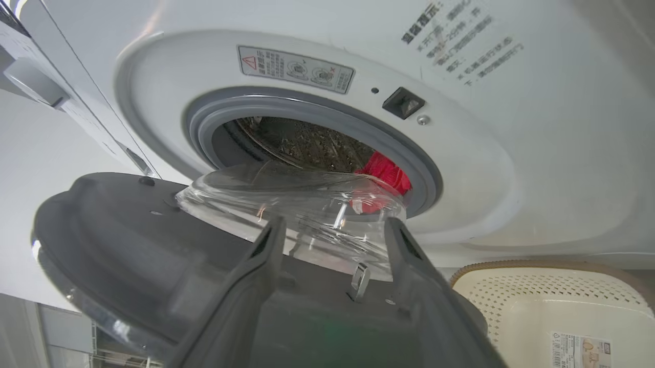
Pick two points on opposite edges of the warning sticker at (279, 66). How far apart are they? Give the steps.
Actual size ≈ 7.9 cm
Edges: (239, 58), (351, 81)
Size in pixels = √((351 − 239)² + (81 − 58)²) = 114 px
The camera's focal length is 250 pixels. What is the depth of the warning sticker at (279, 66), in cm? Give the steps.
Distance from the camera = focal length × actual size / size in pixels = 250 × 7.9 / 114 = 17.3 cm
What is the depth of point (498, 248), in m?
0.376
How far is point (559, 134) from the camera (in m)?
0.142
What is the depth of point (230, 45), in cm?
16.0
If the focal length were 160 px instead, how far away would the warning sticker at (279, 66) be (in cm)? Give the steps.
Distance from the camera = focal length × actual size / size in pixels = 160 × 7.9 / 114 = 11.1 cm
